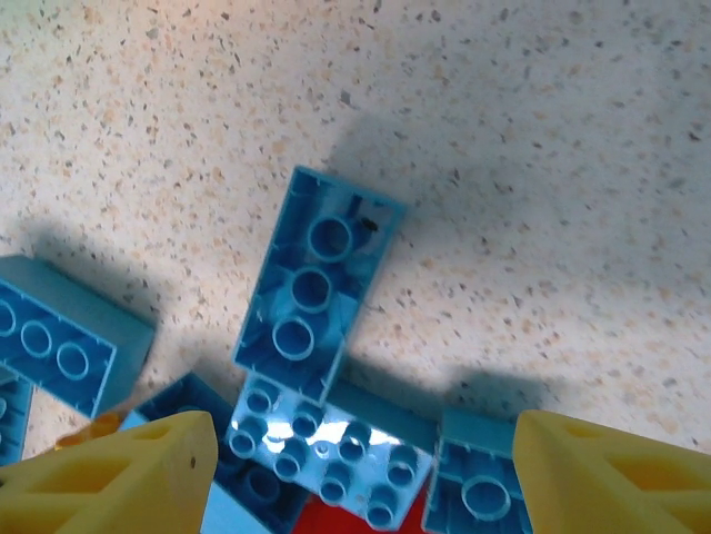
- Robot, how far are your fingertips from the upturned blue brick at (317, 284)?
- About 50 millimetres.
